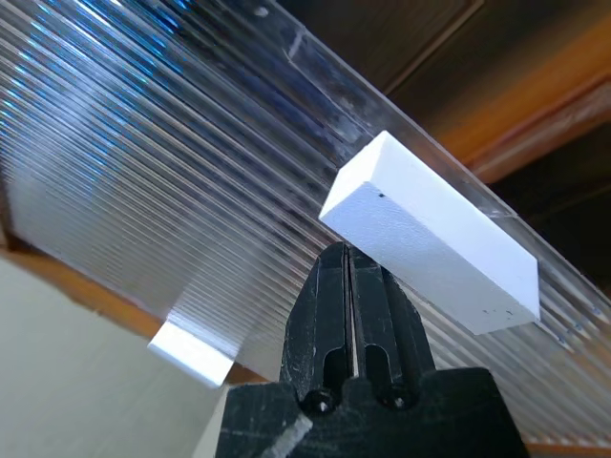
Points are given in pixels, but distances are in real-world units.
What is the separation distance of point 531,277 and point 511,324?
1.4 centimetres

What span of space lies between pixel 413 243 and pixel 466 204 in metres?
0.02

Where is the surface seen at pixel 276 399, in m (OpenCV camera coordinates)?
(-0.004, 0.028, 0.061)

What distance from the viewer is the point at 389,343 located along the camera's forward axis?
0.07m

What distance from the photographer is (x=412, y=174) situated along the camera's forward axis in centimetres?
9.3

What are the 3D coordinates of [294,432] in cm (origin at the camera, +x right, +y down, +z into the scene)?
(-0.1, 3.0, 5.4)

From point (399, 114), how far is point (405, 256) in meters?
0.05

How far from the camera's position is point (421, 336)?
74 millimetres

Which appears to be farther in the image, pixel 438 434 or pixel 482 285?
pixel 482 285

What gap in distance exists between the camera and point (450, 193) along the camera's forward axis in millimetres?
99

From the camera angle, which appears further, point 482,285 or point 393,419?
point 482,285

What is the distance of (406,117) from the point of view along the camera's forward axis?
12.2 centimetres

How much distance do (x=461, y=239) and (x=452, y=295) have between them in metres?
0.02

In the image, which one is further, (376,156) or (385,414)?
(376,156)

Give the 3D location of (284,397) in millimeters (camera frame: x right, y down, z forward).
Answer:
(-2, 28, 60)

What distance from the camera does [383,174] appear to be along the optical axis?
8.7cm

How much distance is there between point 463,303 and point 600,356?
103 mm

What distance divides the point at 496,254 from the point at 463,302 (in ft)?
0.05

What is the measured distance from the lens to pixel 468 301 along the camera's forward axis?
10.2 cm

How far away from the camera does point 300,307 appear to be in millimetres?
85

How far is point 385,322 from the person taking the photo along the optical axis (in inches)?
2.99
